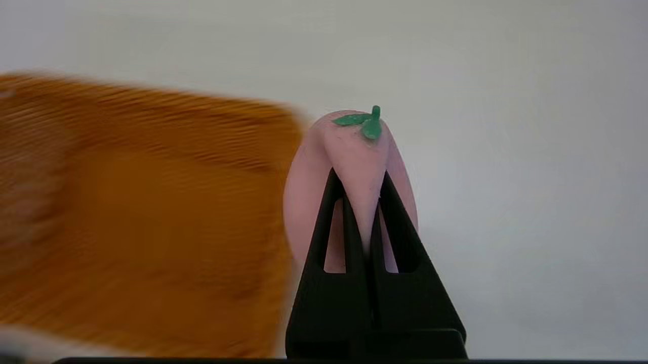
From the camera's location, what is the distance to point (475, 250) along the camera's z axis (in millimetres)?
326

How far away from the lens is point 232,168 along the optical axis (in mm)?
367

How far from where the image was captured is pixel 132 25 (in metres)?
0.425

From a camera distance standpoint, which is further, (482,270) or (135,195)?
(135,195)

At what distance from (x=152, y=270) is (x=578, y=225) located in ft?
1.449

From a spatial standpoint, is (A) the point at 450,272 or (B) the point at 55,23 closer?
(A) the point at 450,272

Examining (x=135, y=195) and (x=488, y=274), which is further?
(x=135, y=195)

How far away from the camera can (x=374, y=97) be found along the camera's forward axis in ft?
1.205

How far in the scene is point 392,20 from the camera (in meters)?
0.381

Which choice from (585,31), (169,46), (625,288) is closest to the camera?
(625,288)

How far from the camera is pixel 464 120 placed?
0.350 m

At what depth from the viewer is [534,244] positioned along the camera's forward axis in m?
0.320

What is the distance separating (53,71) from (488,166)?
1.811ft

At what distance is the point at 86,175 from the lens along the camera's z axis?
0.378 metres

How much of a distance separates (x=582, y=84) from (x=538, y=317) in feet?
0.797

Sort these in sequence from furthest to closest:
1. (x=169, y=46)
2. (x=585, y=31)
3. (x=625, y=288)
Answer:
(x=169, y=46), (x=585, y=31), (x=625, y=288)

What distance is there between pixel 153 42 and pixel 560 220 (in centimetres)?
51.1

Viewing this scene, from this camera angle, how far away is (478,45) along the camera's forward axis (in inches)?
14.29

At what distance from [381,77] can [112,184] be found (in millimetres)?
333

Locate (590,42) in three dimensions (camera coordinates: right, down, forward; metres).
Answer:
(0.284, -0.150, 0.348)

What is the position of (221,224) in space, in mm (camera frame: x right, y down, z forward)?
(-113, 47, 358)

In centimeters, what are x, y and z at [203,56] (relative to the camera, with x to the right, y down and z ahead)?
(-15.1, -15.6, 40.4)

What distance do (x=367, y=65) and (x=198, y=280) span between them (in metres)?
0.303
